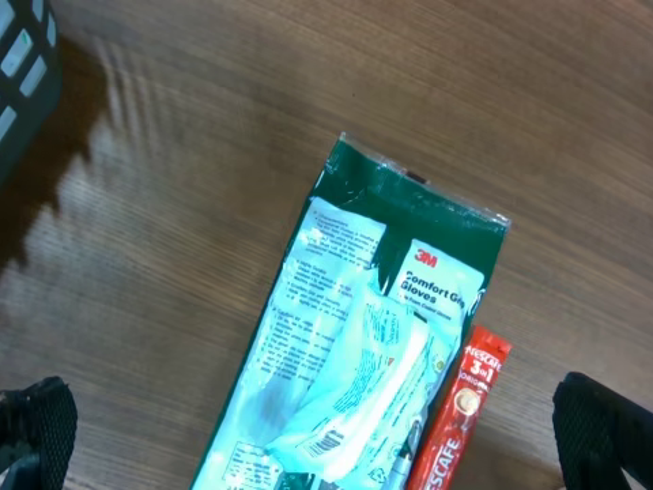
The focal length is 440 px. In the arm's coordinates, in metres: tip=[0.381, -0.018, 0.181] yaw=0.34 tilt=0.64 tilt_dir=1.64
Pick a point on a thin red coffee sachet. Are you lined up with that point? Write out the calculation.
Thin red coffee sachet: pixel (484, 353)
Where the gripper would land if lowered vertically: (264, 346)
Gap right in the image ≈ 0.152 m
Gap up in the image ≈ -0.006 m
Image right, in the arm's axes = (cos(yaw), sin(yaw)) = (cos(0.34), sin(0.34)) = (0.943, 0.333)
Image up, in the arm's axes = (-sin(yaw), cos(yaw)) = (-0.333, 0.943)
Move = gap right × image right + gap up × image up = 0.152 × (0.943, 0.333) + (-0.006) × (-0.333, 0.943) = (0.145, 0.045) m
Goal = tip + move = (0.381, -0.018) + (0.145, 0.045) = (0.526, 0.027) m
Distance to move = √(0.145² + 0.045²) = 0.152 m
Lined up (within 0.02 m)? 0.152 ≥ 0.02, so no
